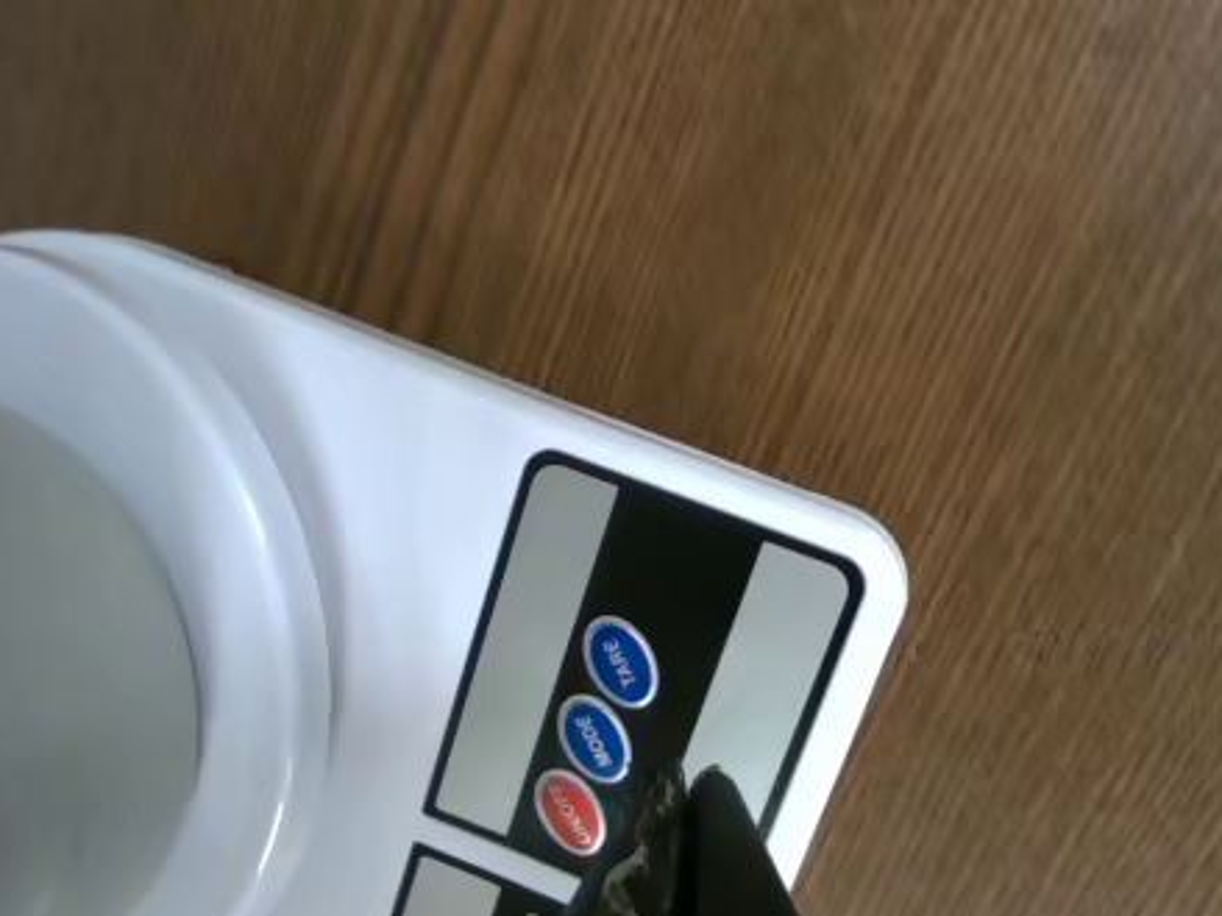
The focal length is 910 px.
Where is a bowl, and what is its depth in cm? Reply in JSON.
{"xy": [62, 558], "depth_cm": 12.5}
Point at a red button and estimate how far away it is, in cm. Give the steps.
Pixel: (569, 811)
Edge pixels: (539, 780), (602, 843)
Span in pixels = √((602 − 539)² + (843 − 780)²) = 89 px
Actual span ≈ 1.5 cm
Distance from the camera = focal length × actual span / span in pixels = 910 × 1.5 / 89 = 15.3 cm
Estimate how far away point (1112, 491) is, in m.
0.140
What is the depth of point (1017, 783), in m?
0.148
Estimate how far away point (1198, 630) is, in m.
0.138
